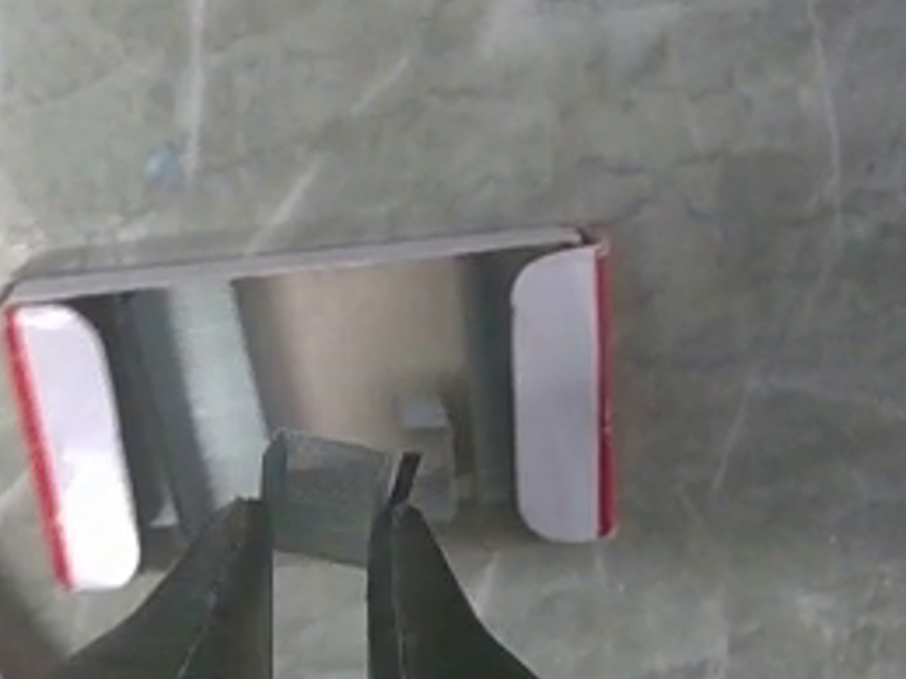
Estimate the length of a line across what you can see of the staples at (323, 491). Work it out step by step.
Physical size ≈ 1.4 cm
Edge pixels: (311, 557), (333, 443)
Size in the image = √((333 − 311)² + (557 − 443)²) = 116 px
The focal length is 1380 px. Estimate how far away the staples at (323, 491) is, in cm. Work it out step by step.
Distance = focal length × physical size ÷ size in the image = 1380 × 1.4 ÷ 116 = 16.7 cm
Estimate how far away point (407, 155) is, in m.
0.16
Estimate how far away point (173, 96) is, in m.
0.16
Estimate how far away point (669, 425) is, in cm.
17.2
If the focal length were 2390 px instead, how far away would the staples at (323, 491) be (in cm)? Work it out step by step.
Distance = focal length × physical size ÷ size in the image = 2390 × 1.4 ÷ 116 = 28.8 cm
